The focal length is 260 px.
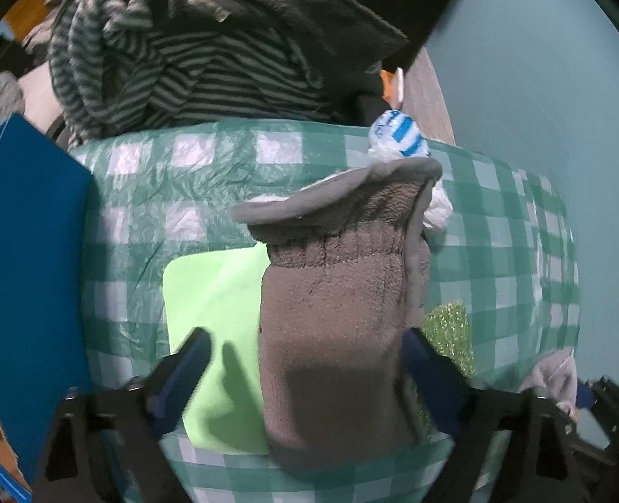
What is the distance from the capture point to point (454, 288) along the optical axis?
0.615ft

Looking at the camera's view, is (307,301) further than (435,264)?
No

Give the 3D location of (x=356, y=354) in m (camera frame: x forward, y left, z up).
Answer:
(0.089, -0.018, -0.038)

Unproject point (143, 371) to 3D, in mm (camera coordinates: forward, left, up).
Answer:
(147, 123, -89)

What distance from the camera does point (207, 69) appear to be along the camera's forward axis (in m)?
0.289

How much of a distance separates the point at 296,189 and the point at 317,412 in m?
0.145

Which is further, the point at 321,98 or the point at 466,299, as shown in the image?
the point at 321,98

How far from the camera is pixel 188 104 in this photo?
0.323 m

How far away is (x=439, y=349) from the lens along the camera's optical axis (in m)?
0.163

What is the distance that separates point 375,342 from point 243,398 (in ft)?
0.380

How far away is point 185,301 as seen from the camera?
0.160 m

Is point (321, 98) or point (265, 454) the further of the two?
point (321, 98)

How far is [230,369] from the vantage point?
6.13 inches

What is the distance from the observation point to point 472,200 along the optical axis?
8.07 inches

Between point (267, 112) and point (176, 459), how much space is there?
1.487ft

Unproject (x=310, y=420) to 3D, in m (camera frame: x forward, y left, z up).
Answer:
(0.100, -0.001, -0.077)

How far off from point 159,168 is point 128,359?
0.496 feet

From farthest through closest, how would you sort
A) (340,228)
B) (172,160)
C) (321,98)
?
(321,98) > (172,160) > (340,228)

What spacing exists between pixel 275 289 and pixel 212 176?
12.5cm

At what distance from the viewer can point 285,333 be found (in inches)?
3.49

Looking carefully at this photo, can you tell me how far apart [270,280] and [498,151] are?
572 millimetres

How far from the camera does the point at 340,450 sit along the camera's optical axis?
11.2 centimetres

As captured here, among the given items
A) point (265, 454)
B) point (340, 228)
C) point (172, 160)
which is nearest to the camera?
point (340, 228)
